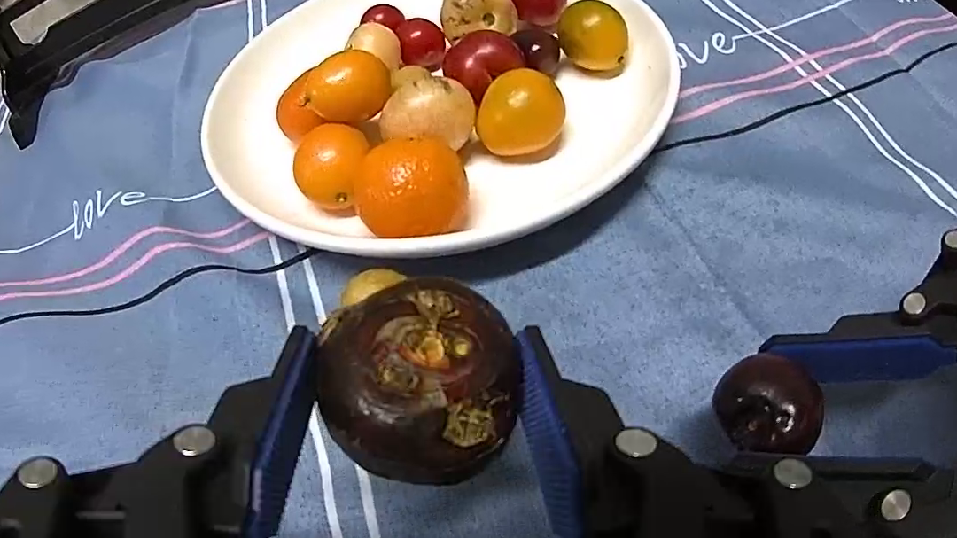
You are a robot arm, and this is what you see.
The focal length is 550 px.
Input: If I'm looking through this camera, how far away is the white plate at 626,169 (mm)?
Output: 198 mm.
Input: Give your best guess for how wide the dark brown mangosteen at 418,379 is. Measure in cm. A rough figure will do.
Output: 4 cm.
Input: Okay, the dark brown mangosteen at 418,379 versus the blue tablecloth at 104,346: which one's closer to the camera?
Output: The dark brown mangosteen.
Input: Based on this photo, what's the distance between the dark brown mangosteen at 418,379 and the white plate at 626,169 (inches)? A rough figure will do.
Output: 5 in.
